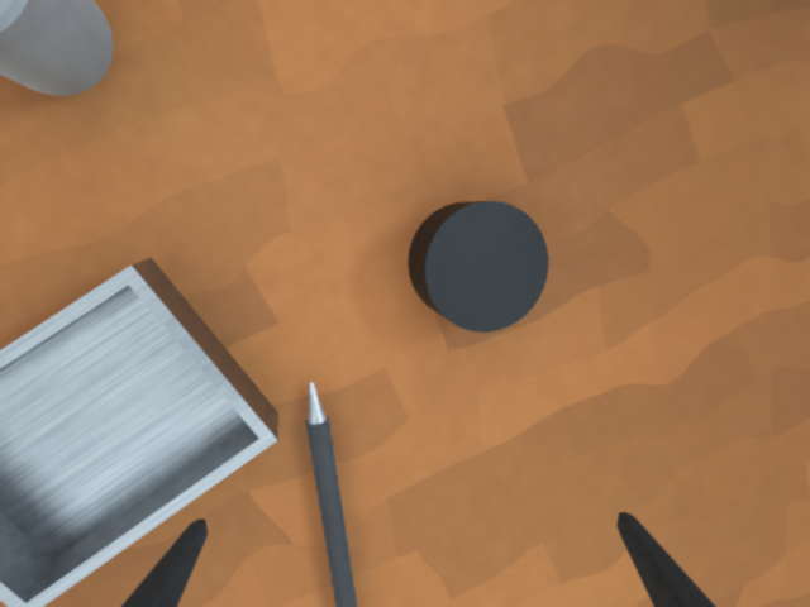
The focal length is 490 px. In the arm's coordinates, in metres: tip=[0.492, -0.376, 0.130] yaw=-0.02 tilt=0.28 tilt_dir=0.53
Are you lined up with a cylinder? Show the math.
Cylinder: at (55, 44)
Where the gripper would land: (350, 370)
Error right in the picture ≈ -0.073 m
Error up in the picture ≈ 0.101 m
Picture right, in the arm's axes = (cos(yaw), sin(yaw)) = (cos(-0.02), sin(-0.02)) = (1.000, -0.020)
Picture up, in the arm's axes = (-sin(yaw), cos(yaw)) = (0.020, 1.000)
Move = error right · picture right + error up · picture up = -0.073 · (1.000, -0.020) + 0.101 · (0.020, 1.000) = (-0.071, 0.102) m
Target = tip + move = (0.492, -0.376) + (-0.071, 0.102) = (0.421, -0.274) m
Distance to move = √((-0.071)² + 0.102²) = 0.124 m
Lined up (within 0.02 m)? 0.124 ≥ 0.02, so no
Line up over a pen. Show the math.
Pen: at (329, 502)
Where the gripper would land: (350, 370)
Error right in the picture ≈ -0.011 m
Error up in the picture ≈ -0.049 m
Picture right, in the arm's axes = (cos(yaw), sin(yaw)) = (cos(-0.02), sin(-0.02)) = (1.000, -0.020)
Picture up, in the arm's axes = (-sin(yaw), cos(yaw)) = (0.020, 1.000)
Move = error right · picture right + error up · picture up = -0.011 · (1.000, -0.020) + (-0.049) · (0.020, 1.000) = (-0.012, -0.049) m
Target = tip + move = (0.492, -0.376) + (-0.012, -0.049) = (0.480, -0.425) m
Distance to move = √((-0.012)² + (-0.049)²) = 0.050 m
Lined up to begin with (within 0.02 m)? 0.050 ≥ 0.02, so no
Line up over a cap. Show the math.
Cap: at (479, 264)
Where the gripper would land: (350, 370)
Error right in the picture ≈ 0.042 m
Error up in the picture ≈ 0.041 m
Picture right, in the arm's axes = (cos(yaw), sin(yaw)) = (cos(-0.02), sin(-0.02)) = (1.000, -0.020)
Picture up, in the arm's axes = (-sin(yaw), cos(yaw)) = (0.020, 1.000)
Move = error right · picture right + error up · picture up = 0.042 · (1.000, -0.020) + 0.041 · (0.020, 1.000) = (0.043, 0.040) m
Target = tip + move = (0.492, -0.376) + (0.043, 0.040) = (0.535, -0.336) m
Distance to move = √(0.043² + 0.040²) = 0.059 m
Lined up to begin with (within 0.02 m)? 0.059 ≥ 0.02, so no
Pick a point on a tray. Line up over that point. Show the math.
Tray: at (114, 429)
Where the gripper would land: (350, 370)
Error right in the picture ≈ -0.082 m
Error up in the picture ≈ -0.013 m
Picture right, in the arm's axes = (cos(yaw), sin(yaw)) = (cos(-0.02), sin(-0.02)) = (1.000, -0.020)
Picture up, in the arm's axes = (-sin(yaw), cos(yaw)) = (0.020, 1.000)
Move = error right · picture right + error up · picture up = -0.082 · (1.000, -0.020) + (-0.013) · (0.020, 1.000) = (-0.082, -0.011) m
Target = tip + move = (0.492, -0.376) + (-0.082, -0.011) = (0.410, -0.387) m
Distance to move = √((-0.082)² + (-0.011)²) = 0.083 m
Lined up to begin with (within 0.02 m)? 0.083 ≥ 0.02, so no
